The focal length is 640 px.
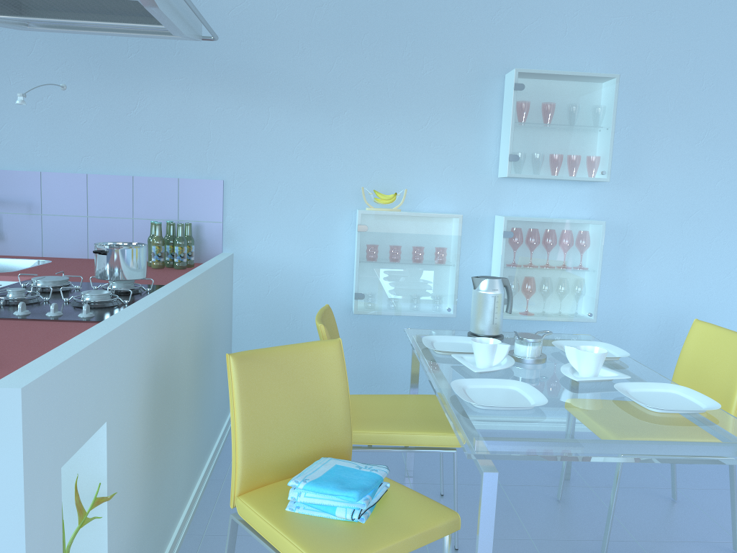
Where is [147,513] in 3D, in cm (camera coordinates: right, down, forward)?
(-56, 60, 162)

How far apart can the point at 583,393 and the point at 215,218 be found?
177cm

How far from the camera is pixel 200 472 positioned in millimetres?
2291

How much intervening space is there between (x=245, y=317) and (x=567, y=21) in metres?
1.95

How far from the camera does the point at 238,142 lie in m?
2.80

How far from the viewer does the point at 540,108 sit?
2.70 metres

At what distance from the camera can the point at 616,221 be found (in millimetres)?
2944

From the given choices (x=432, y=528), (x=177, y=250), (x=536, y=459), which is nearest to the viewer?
(x=536, y=459)

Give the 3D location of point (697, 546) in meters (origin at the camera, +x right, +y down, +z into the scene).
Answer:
(1.08, 0.89, 2.09)

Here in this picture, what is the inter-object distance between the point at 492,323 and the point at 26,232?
6.68ft

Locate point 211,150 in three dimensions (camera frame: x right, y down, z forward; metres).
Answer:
(-0.69, -0.55, 2.80)

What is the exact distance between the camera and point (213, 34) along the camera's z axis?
2.11m

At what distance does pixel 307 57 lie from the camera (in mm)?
2772

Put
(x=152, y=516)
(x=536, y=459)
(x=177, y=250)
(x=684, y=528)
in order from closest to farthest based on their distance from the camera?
(x=536, y=459) → (x=152, y=516) → (x=684, y=528) → (x=177, y=250)

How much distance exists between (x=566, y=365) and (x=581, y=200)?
123cm

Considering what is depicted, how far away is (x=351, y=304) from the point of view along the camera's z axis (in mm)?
2930

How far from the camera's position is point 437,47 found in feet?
9.17

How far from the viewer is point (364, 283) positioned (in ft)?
9.05

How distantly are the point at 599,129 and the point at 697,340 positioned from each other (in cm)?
99

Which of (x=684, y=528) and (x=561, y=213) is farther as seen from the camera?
(x=561, y=213)

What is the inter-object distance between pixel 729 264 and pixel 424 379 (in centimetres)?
153
